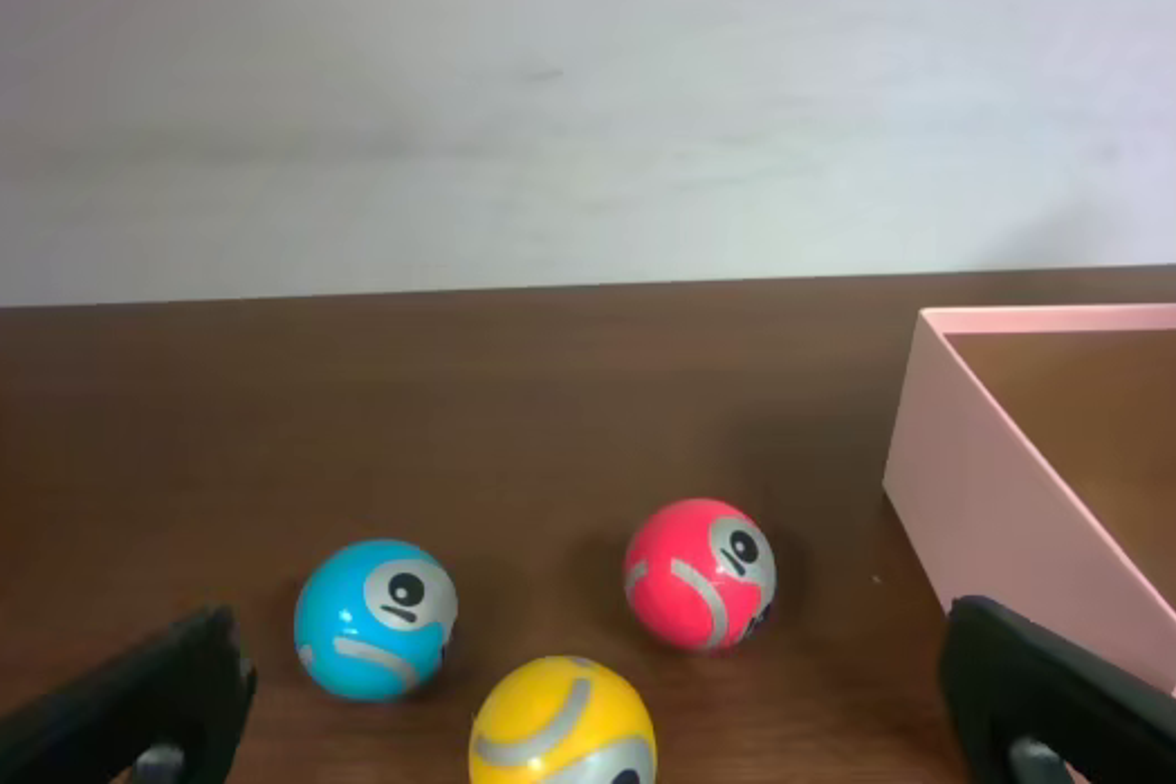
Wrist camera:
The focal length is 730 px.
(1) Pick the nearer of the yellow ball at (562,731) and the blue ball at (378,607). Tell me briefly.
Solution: The yellow ball, it seems.
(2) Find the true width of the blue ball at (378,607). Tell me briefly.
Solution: Somewhere near 5.5 centimeters.
